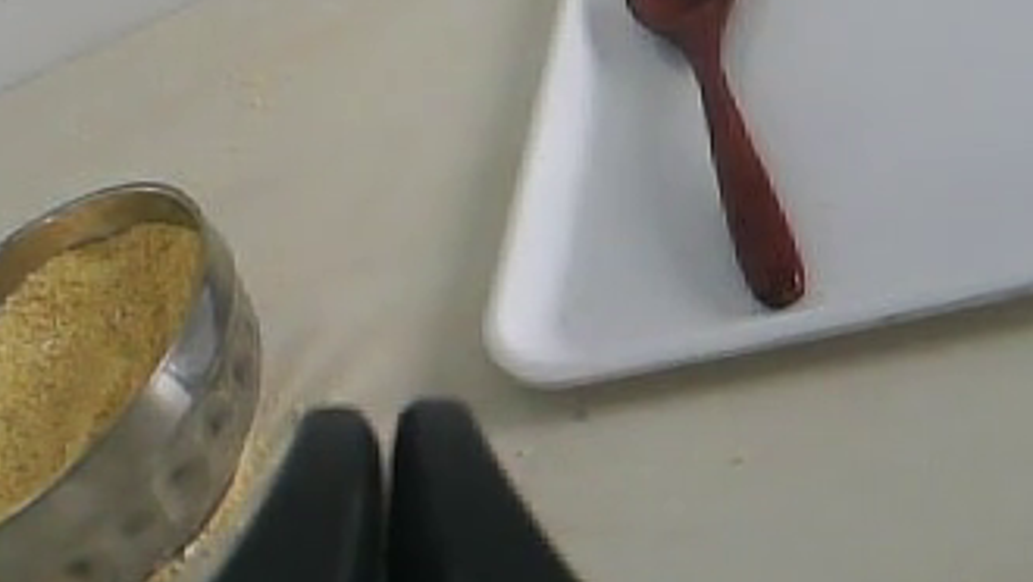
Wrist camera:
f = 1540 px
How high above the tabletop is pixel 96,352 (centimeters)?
It's 4cm up.
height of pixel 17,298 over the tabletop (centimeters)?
Its height is 5cm.
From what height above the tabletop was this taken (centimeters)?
It's 27cm up.
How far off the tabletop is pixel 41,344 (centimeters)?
Its height is 4cm.
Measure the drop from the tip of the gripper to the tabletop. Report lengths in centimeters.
The tips are 19cm up.
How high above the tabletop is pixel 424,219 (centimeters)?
Its height is 0cm.
